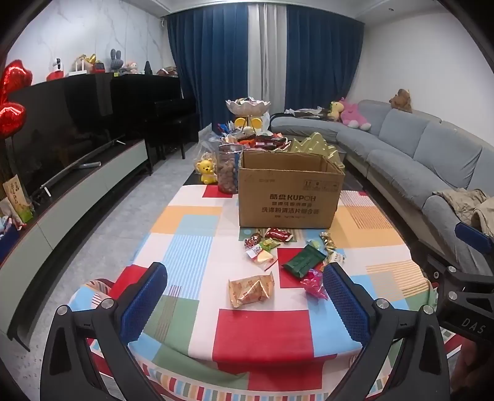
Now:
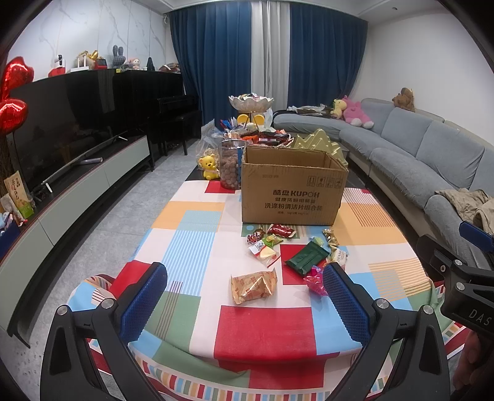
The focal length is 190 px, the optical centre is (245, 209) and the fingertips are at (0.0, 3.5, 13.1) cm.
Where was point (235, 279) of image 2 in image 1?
[233, 283]
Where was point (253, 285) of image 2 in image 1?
[250, 288]
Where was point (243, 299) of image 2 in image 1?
[240, 303]
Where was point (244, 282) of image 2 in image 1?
[242, 286]
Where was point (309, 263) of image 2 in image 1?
[306, 267]
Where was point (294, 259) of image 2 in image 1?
[291, 263]
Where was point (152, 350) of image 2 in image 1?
[152, 353]
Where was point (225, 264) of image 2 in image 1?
[223, 268]
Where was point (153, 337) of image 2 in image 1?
[153, 340]
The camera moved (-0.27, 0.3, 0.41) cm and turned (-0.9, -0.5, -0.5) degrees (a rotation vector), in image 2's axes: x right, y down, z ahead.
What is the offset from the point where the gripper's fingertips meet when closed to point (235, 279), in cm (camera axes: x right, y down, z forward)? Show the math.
In image 1: (233, 283)
Lens distortion: small
With the camera's turn undone = (233, 283) rotated by (0.9, 0.5, 0.5) degrees = (234, 279)
Parallax in x = 234 - 235 = -1 px, too small to triangulate
Depth by eye: about 31.7 cm
Right of the camera: about -1.6 cm
Down from the camera: about 12.3 cm
Offset = (right, down, depth) - fingertips = (-1.6, 12.3, 31.7) - (0.0, 3.5, 13.1) = (-1.6, 8.8, 18.6) cm
Between the fingers? no
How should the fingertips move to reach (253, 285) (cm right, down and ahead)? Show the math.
In image 1: (250, 288)
Lens distortion: small
With the camera's turn undone = (250, 288) rotated by (0.9, 0.5, 0.5) degrees = (251, 285)
Parallax in x = 251 - 253 = -2 px, too small to triangulate
Depth by eye: about 27.8 cm
Right of the camera: about 1.3 cm
Down from the camera: about 11.7 cm
Offset = (right, down, depth) - fingertips = (1.3, 11.7, 27.8) - (0.0, 3.5, 13.1) = (1.3, 8.2, 14.7) cm
Between the fingers? no
